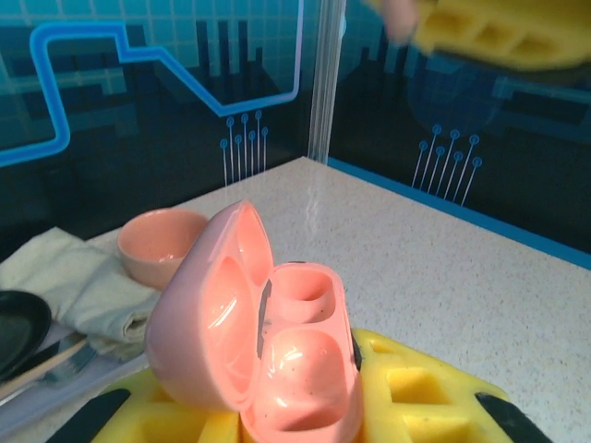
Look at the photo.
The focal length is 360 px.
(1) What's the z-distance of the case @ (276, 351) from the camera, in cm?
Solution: 7.2 centimeters
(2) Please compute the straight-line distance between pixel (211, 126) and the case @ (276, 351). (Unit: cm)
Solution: 63.5 centimeters
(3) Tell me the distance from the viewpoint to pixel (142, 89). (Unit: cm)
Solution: 53.4 centimeters
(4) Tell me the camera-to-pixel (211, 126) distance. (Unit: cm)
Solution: 65.6 centimeters
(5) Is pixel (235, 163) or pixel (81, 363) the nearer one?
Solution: Pixel (81, 363)
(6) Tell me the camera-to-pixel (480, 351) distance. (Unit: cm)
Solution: 41.5 centimeters
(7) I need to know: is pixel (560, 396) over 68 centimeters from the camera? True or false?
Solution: False
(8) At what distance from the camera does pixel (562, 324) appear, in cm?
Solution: 45.7 centimeters
